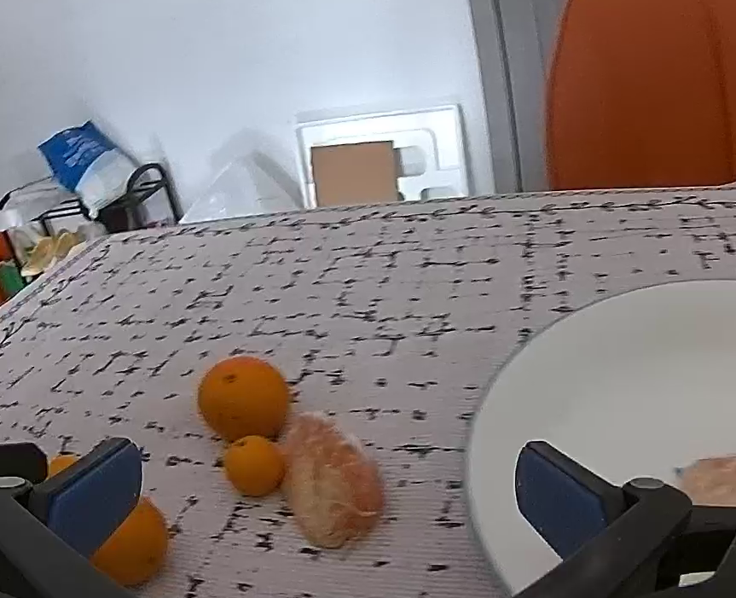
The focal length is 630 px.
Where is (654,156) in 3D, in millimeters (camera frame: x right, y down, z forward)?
(320, -156, 647)

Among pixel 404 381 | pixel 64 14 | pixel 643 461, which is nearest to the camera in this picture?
pixel 643 461

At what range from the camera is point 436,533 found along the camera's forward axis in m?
0.222

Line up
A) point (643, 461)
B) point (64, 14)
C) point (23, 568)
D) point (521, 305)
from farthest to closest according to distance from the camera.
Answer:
point (64, 14), point (521, 305), point (643, 461), point (23, 568)

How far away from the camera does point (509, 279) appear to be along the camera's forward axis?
37.1 centimetres

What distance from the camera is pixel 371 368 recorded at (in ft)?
1.040

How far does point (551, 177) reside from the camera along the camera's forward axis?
63.9 cm

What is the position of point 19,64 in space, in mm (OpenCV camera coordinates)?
(-1186, -810, 1846)

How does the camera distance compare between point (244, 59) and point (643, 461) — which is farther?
point (244, 59)

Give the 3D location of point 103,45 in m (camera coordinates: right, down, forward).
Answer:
(-0.820, -0.799, 1.768)

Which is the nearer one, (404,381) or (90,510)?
(90,510)

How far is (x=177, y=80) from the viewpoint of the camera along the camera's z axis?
1.785 metres

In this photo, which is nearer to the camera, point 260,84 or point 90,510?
point 90,510

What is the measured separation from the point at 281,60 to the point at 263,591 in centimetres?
168.1

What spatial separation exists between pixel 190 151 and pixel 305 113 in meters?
0.407

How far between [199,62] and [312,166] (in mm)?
466

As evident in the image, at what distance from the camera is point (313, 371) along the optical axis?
0.325 metres

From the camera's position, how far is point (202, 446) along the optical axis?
0.954ft

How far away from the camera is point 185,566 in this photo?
22.6 cm

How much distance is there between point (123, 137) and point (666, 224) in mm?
1883

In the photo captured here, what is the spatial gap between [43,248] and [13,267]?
0.191 metres

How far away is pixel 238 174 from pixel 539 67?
33.79 inches

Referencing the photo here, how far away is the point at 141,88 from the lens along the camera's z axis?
1.820m
